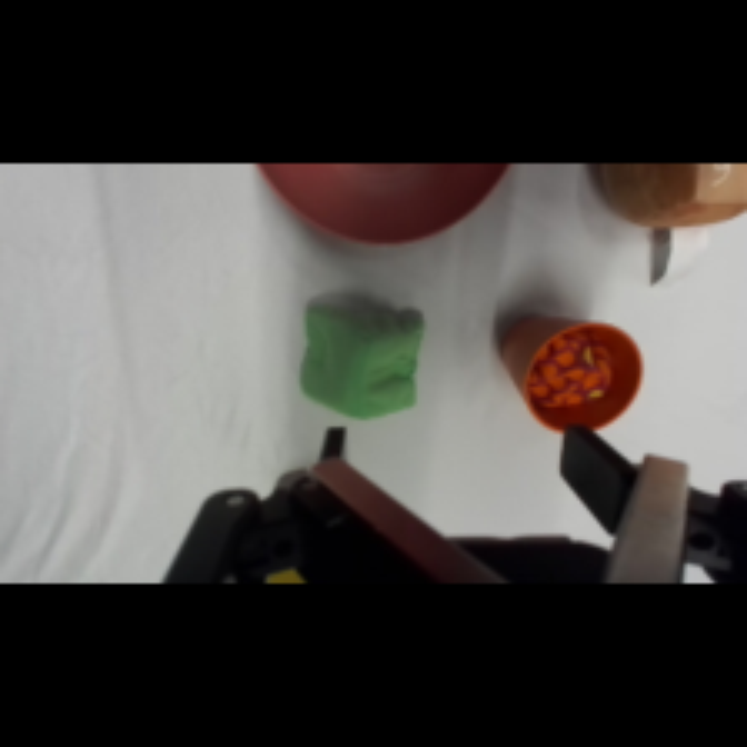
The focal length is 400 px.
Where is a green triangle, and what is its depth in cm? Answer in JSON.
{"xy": [361, 351], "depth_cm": 29.7}
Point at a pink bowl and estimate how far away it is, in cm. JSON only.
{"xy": [385, 195], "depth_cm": 29.0}
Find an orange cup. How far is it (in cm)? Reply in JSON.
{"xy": [571, 371], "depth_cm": 28.2}
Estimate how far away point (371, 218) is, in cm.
27.4
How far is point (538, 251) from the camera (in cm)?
32.6
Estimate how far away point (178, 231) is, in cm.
30.7
